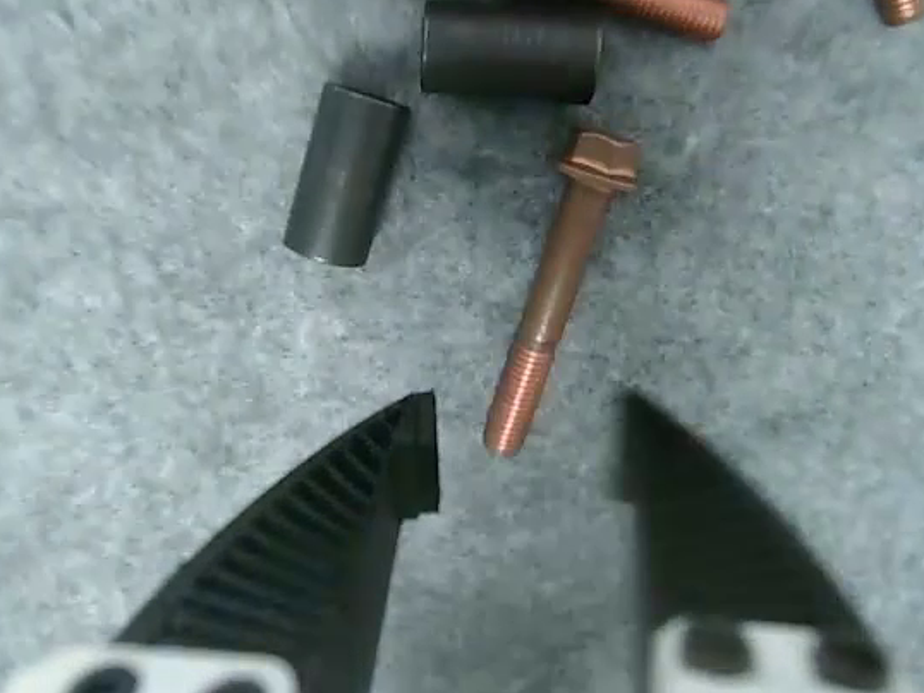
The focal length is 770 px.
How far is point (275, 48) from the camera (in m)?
0.16
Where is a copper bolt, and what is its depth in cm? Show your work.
Position in the image: (559, 285)
Opposite edges: (516, 451), (609, 136)
Size in pixels = √((609 - 516)² + (451 - 136)²) = 328 px
Real size ≈ 7.3 cm
Distance from the camera = focal length · real size / size in pixels = 770 · 7.3 / 328 = 17.1 cm
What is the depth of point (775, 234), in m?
0.17
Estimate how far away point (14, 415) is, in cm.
17.7
